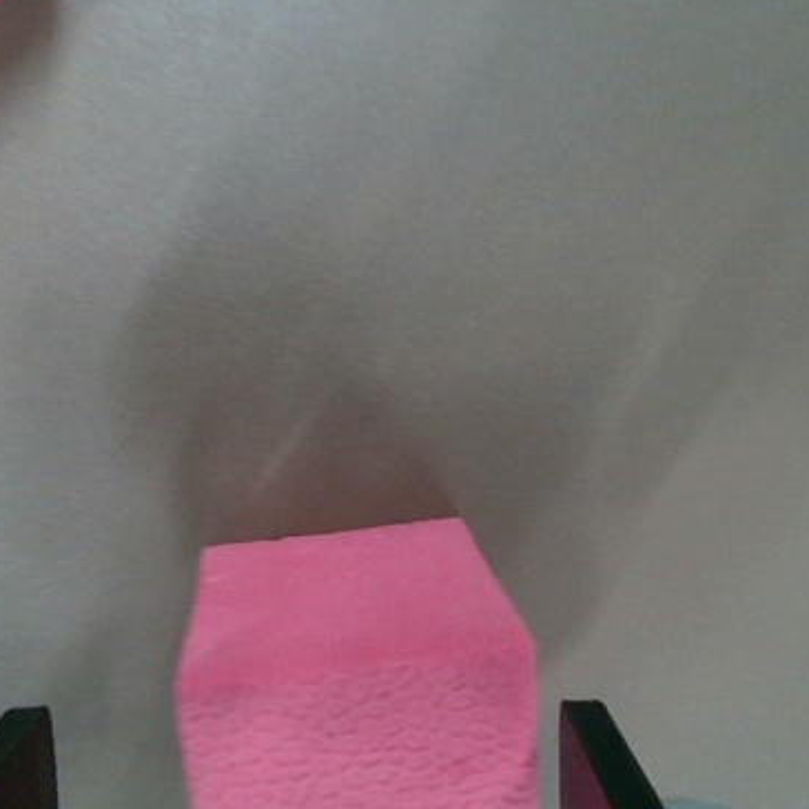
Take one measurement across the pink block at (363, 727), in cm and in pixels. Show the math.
Real size ≈ 5.7 cm
Opposite edges: (180, 731), (535, 724)
Size in the image = sqrt((535 - 180)^2 + (731 - 724)^2) = 355 px
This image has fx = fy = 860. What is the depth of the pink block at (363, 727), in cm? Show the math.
Depth = focal length * real size / size in the image = 860 * 5.7 / 355 = 13.8 cm
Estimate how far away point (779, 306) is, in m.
0.189
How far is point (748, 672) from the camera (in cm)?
21.1
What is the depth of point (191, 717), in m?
0.135
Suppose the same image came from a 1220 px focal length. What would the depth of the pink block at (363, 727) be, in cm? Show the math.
Depth = focal length * real size / size in the image = 1220 * 5.7 / 355 = 19.6 cm
